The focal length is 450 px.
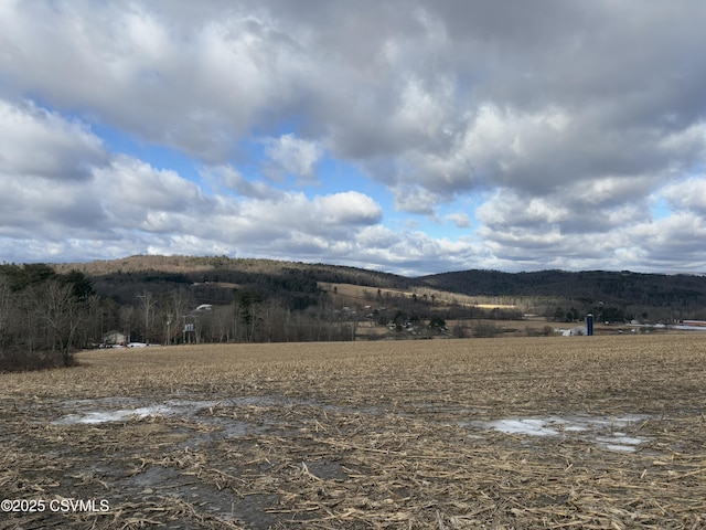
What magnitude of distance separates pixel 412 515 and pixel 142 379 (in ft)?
66.3

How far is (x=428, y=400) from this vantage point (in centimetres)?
1447

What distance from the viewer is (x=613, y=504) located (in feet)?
18.8

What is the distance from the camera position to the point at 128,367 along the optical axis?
107ft

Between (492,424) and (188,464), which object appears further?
(492,424)

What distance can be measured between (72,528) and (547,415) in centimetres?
1063

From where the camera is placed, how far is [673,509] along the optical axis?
18.2 ft

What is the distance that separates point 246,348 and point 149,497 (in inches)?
2553

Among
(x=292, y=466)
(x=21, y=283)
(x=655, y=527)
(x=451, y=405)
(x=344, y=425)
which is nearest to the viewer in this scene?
(x=655, y=527)

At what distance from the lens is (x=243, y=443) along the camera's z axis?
9328 mm

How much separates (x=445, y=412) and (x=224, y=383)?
456 inches

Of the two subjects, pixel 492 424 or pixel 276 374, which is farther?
pixel 276 374

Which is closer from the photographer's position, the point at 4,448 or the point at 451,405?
the point at 4,448

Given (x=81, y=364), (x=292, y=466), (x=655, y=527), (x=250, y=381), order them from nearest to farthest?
(x=655, y=527) < (x=292, y=466) < (x=250, y=381) < (x=81, y=364)

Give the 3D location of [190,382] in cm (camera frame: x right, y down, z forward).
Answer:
(-754, 544, 2062)

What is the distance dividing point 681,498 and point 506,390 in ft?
34.5

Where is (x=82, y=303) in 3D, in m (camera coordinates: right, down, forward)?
(-43.02, 6.05, 70.75)

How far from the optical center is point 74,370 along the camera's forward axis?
97.7 feet

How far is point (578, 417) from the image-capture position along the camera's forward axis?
450 inches

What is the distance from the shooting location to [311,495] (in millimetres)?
6262

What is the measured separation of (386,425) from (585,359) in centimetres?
2403

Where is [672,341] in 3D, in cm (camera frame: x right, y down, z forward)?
(3417, 820, 4766)

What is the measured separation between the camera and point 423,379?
20125mm
